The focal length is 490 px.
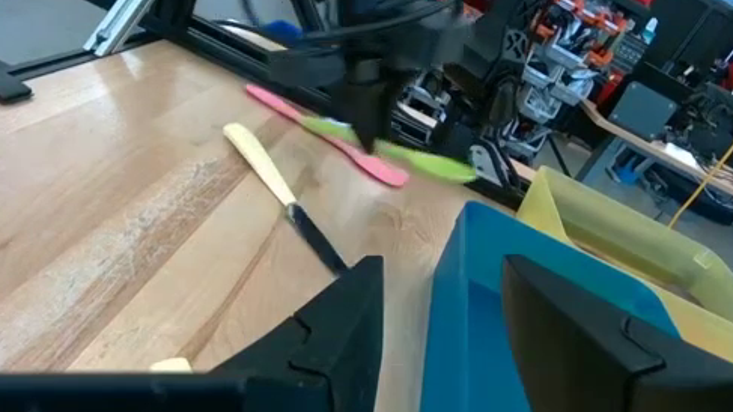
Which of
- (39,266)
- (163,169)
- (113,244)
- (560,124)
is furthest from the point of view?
(560,124)

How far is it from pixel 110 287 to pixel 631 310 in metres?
0.385

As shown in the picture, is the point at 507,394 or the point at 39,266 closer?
the point at 39,266

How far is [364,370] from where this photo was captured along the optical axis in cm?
8.1

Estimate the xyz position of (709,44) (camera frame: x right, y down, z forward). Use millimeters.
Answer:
(3053, -1439, 4095)

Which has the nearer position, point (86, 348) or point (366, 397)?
point (366, 397)

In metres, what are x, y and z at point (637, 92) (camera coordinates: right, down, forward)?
(1.110, -0.465, 1.915)

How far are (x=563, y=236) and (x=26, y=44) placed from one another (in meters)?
2.253

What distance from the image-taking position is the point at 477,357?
34.2 cm

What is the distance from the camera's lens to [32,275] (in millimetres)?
253

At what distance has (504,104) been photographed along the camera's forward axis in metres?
0.542

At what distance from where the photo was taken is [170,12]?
21.28 inches

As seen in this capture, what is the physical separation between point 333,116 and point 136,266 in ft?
1.053

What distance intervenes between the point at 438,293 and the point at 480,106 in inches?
10.92

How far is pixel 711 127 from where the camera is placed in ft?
7.967

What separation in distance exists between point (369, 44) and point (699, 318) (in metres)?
0.362

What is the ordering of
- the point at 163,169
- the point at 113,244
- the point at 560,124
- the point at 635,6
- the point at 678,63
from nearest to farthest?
the point at 113,244 → the point at 163,169 → the point at 635,6 → the point at 560,124 → the point at 678,63

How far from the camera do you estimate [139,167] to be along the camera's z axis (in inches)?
14.03

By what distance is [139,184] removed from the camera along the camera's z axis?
34.3cm

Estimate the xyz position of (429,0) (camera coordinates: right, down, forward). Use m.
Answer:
(0.047, -0.150, 0.350)

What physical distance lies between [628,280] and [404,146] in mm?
281

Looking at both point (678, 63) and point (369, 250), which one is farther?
point (678, 63)

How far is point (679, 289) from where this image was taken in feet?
1.831
